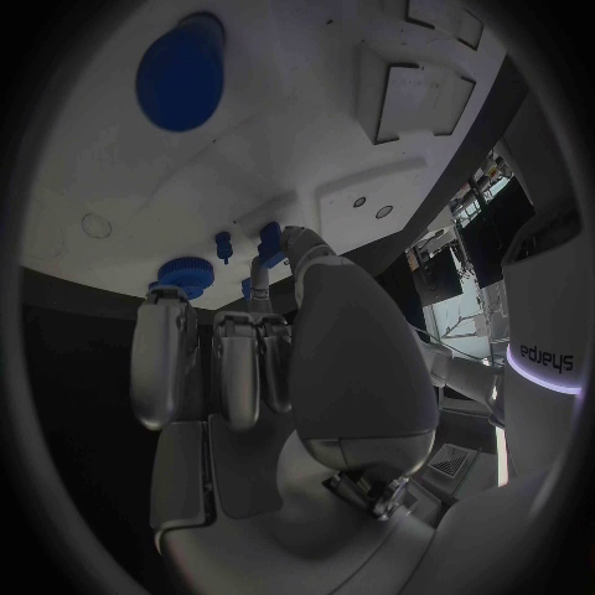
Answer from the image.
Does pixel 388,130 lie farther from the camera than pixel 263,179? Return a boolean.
false
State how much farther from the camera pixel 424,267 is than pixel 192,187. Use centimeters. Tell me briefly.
Taking pixel 192,187 as the reference, pixel 424,267 is farther away by 119.0 cm.
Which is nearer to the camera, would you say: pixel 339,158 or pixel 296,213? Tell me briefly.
Between pixel 339,158 and pixel 296,213, the one that comes first in depth is pixel 339,158.
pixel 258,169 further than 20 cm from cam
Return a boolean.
false
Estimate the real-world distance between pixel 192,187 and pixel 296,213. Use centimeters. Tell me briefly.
Between pixel 192,187 and pixel 296,213, the distance is 8.5 cm.
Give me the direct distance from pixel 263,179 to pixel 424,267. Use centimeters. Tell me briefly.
A straight line from pixel 263,179 to pixel 424,267 would be 171.8 cm long.
